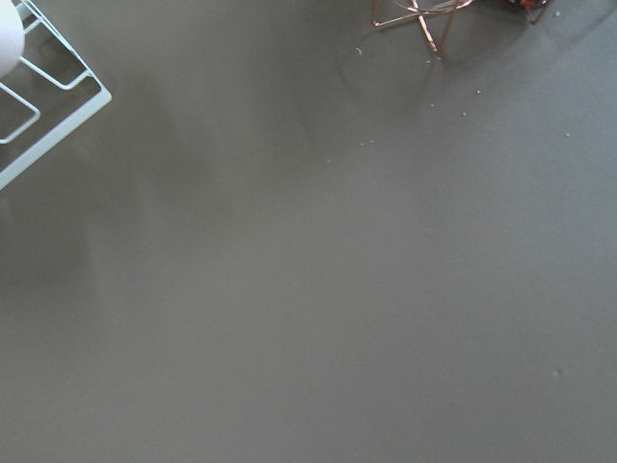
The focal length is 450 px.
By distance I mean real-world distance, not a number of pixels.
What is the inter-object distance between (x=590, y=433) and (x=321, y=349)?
7.86 inches

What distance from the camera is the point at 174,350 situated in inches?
13.96

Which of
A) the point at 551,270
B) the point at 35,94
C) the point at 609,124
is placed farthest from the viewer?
the point at 35,94

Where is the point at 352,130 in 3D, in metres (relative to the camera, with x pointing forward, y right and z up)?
(0.380, 0.037, 0.087)

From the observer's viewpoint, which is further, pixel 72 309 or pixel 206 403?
pixel 72 309

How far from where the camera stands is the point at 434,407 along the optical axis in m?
0.328

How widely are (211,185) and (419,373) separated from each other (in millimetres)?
225

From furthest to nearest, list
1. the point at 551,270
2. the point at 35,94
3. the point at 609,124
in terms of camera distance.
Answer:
the point at 35,94 > the point at 609,124 > the point at 551,270

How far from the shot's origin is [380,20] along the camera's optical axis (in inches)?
15.73

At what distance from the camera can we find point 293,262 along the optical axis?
36.0cm

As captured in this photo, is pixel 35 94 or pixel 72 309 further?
pixel 35 94

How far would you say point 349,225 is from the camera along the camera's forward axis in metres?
0.362

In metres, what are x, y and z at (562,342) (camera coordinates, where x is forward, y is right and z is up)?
(0.330, 0.188, -0.081)

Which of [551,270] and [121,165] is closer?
[551,270]

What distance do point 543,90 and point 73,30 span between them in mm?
427

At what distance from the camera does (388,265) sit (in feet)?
1.158

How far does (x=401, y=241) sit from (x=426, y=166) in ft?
0.219

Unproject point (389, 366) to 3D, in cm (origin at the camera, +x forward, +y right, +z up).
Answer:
(33.7, 6.1, -10.0)

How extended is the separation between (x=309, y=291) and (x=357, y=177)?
0.335 feet

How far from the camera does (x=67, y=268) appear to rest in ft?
1.230

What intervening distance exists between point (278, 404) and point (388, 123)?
0.244m

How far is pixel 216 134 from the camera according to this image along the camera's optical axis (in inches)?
15.30

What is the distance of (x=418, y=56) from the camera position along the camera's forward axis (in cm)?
39.0
